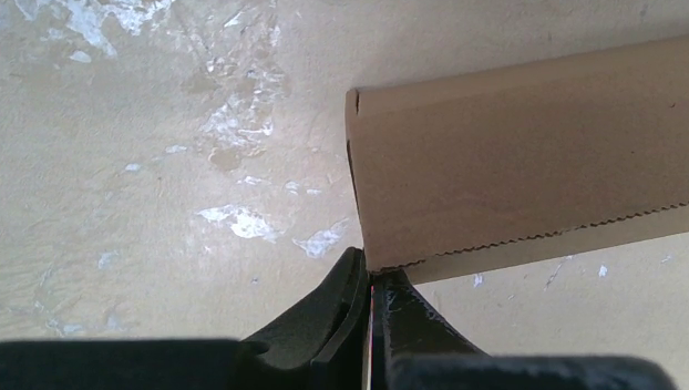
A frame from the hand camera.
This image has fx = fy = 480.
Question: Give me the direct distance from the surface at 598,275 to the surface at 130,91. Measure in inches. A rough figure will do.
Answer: 10 in

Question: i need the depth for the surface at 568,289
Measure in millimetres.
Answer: 257 mm

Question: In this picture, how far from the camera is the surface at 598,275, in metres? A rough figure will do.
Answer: 0.25 m

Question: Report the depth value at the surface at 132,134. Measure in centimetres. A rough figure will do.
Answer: 23 cm

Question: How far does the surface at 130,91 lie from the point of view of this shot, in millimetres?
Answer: 223 mm

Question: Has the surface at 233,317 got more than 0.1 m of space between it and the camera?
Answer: yes

